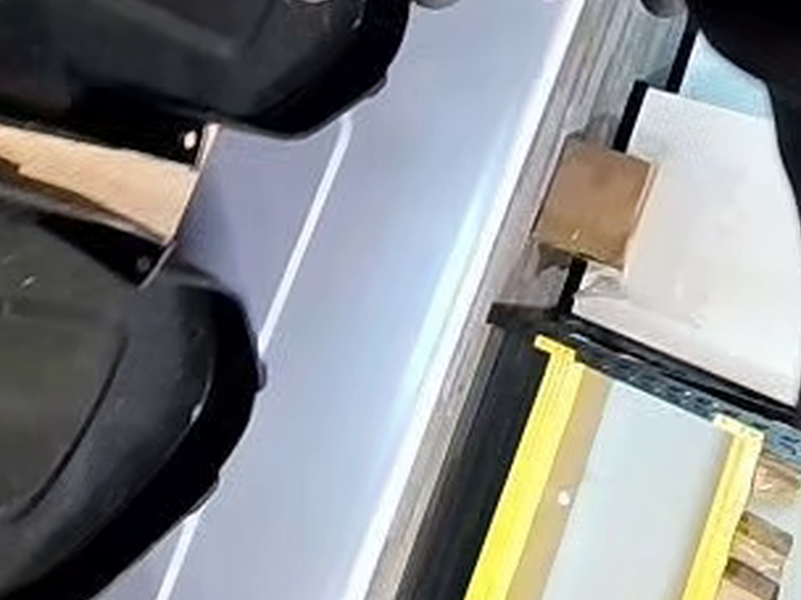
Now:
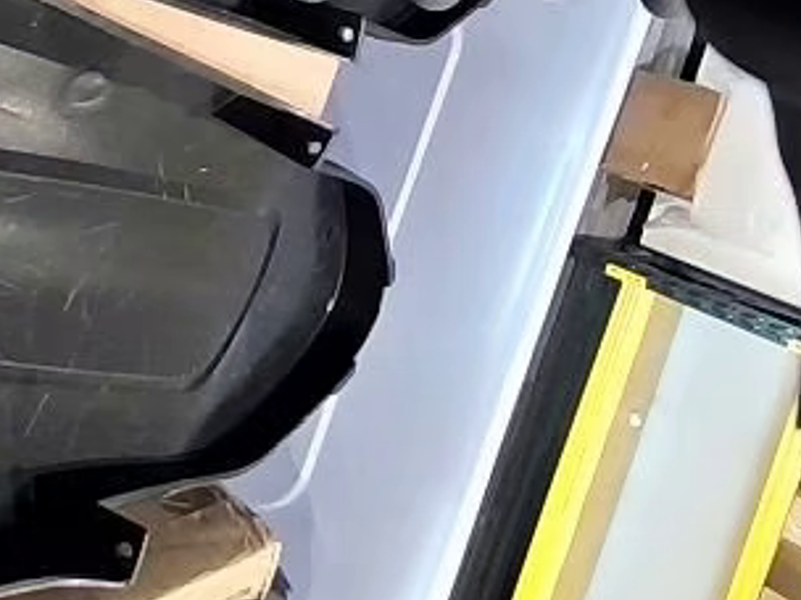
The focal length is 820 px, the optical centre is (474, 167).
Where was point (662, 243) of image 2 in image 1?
[593, 312]
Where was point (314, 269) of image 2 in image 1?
[174, 375]
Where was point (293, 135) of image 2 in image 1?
[122, 250]
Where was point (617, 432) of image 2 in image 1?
[545, 511]
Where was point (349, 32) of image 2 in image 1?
[190, 138]
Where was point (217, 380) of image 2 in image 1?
[49, 506]
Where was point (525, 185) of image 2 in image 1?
[410, 283]
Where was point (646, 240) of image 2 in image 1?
[578, 309]
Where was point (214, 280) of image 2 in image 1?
[46, 398]
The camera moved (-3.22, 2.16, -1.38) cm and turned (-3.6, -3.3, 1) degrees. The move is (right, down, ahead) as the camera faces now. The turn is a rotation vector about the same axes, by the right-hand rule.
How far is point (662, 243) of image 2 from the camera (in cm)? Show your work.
In image 1: (593, 312)
Lens distortion: small
Without the rotation = (593, 312) rotated by (3.6, 3.3, -1) degrees = (642, 258)
Shift in x = 642 − 662 = -20 px
Pixels from centre = 642 − 474 = 168 px
Depth = (focal length × move right − pixels from centre × move ahead) / shift = (820 × (-3.22) − 168 × (-1.38)) / (-20) = (-2640.4 − (-231.84)) / (-20) = -2408.56 / (-20) = 120.4 cm
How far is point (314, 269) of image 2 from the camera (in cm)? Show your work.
In image 1: (174, 375)
Lens distortion: small
Without the rotation = (174, 375) rotated by (3.6, 3.3, -1) degrees = (233, 322)
Shift in x = 233 − 314 = -81 px
Pixels from centre = 233 − 474 = -241 px
Depth = (focal length × move right − pixels from centre × move ahead) / shift = (820 × (-3.22) − (-241) × (-1.38)) / (-81) = (-2640.4 − 332.58) / (-81) = -2972.98 / (-81) = 36.7 cm
